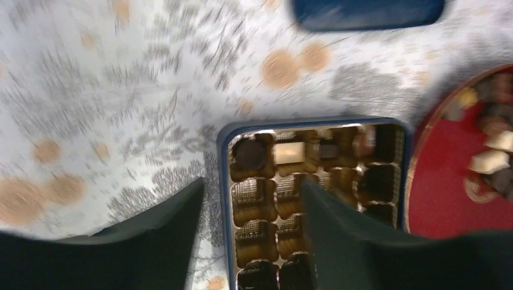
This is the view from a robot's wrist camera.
After a quarter turn to the left, which edge would the cream-white chocolate at pixel column 490, row 161 be closer to, the top or bottom?
=> top
In a selfie-style mirrored version of this photo, is the cream-white chocolate at pixel column 490, row 161 on the right side?
=> no
If you cut the photo in half but wanted to keep the part of the red plate at pixel column 455, row 206, which half would you keep, left or right?
=> right
